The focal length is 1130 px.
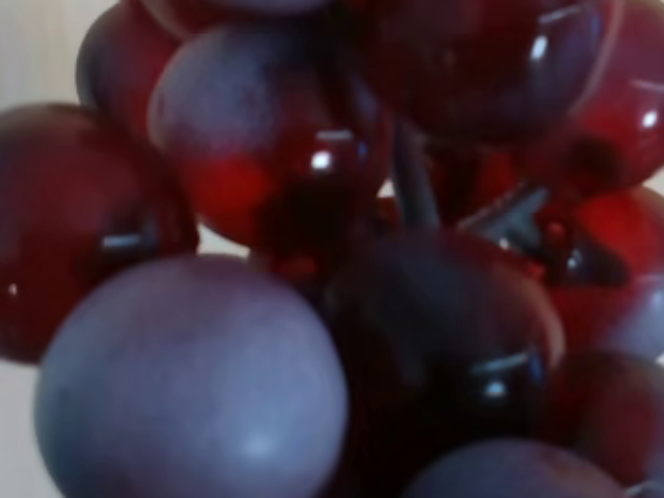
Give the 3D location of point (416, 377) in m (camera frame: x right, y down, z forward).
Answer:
(0.006, 0.010, 0.084)

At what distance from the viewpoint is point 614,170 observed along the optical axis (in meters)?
0.110

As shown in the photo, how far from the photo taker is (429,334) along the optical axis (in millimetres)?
84

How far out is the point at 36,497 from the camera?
0.949 feet

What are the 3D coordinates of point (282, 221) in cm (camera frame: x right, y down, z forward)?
(-0.4, -0.2, 9.8)

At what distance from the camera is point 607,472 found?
85 millimetres

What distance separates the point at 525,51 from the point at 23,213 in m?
0.040

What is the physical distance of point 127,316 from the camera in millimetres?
77

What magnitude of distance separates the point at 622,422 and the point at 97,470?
40mm

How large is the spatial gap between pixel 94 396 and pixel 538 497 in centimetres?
3.0

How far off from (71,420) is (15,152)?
25 mm

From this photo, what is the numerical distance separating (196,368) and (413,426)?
0.063ft

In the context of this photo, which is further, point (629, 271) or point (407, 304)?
point (629, 271)

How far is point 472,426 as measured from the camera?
3.32 inches

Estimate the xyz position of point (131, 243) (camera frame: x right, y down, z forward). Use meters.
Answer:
(-0.016, 0.000, 0.090)

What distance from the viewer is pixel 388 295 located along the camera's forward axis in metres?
0.086

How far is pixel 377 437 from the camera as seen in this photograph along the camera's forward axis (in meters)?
0.086

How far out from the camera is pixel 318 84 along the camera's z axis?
0.094 meters
